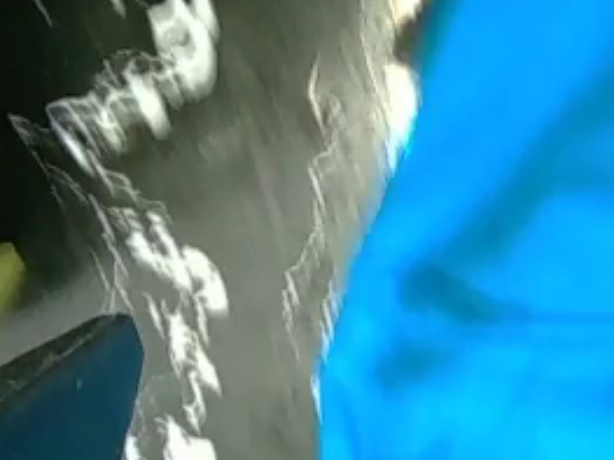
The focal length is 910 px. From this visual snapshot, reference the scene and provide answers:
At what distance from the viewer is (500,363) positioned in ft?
0.818

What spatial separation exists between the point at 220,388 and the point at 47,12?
121 millimetres

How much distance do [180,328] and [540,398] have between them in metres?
0.109

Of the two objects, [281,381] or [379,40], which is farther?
[281,381]

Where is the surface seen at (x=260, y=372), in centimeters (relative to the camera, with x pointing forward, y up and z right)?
(28.0, -4.3, -1.3)

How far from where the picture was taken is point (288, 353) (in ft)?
0.897

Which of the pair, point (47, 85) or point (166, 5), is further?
point (47, 85)

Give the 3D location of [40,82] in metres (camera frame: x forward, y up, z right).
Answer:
(0.261, 0.041, -0.073)

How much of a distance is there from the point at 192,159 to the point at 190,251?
0.095ft

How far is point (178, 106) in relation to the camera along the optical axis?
0.821ft

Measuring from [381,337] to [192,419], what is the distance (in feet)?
0.246

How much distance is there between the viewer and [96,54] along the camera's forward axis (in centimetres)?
25.2

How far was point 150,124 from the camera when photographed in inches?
10.06

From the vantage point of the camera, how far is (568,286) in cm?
23.3

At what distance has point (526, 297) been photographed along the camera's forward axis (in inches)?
9.40

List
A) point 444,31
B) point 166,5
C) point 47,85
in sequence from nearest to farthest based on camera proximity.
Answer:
point 444,31 < point 166,5 < point 47,85

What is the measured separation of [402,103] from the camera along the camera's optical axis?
0.750ft

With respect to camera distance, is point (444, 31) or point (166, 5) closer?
point (444, 31)

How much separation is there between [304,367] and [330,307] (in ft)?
0.078

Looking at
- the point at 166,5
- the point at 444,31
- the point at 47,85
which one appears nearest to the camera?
the point at 444,31

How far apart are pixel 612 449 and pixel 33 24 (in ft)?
0.649

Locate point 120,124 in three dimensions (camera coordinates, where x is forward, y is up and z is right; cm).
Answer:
(25.9, 2.9, -5.1)

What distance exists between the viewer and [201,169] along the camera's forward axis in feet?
0.840
